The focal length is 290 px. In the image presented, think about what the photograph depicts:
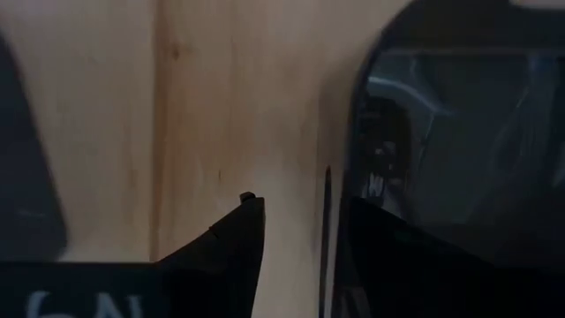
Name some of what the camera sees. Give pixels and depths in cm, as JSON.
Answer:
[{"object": "wooden table", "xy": [238, 105], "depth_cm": 13.9}, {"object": "smoky grey basket", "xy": [459, 132], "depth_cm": 14.7}]

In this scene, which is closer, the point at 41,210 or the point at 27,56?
the point at 27,56

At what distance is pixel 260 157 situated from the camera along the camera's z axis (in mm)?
148

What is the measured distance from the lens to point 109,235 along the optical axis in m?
0.15

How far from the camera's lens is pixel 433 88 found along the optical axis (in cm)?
14.1

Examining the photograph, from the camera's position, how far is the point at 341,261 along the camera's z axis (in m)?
0.17

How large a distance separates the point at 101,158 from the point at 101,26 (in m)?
0.06

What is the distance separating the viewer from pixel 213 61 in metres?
0.13

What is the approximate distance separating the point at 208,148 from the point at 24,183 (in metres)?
0.09

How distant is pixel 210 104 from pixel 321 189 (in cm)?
7.2

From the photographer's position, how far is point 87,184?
145mm

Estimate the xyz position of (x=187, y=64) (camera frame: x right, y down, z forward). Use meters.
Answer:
(-0.045, -0.045, 0.132)

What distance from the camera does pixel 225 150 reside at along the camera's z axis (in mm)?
145

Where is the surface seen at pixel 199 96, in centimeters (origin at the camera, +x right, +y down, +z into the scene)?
(-4.1, -3.1, 13.6)

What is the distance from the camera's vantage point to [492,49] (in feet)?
0.45
